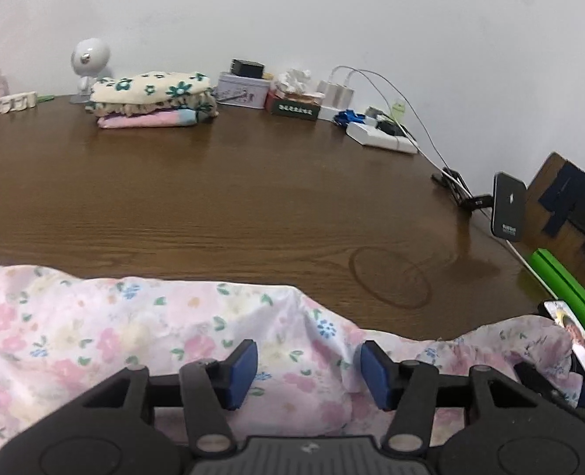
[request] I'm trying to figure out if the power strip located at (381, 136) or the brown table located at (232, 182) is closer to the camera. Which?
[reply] The brown table
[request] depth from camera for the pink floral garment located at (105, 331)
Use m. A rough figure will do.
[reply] 0.13 m
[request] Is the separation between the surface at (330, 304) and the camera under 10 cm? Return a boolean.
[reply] False
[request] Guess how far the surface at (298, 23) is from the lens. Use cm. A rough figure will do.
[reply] 63 cm
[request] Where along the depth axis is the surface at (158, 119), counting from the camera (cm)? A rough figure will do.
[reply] 43 cm
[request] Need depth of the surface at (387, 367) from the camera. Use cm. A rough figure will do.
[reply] 10 cm
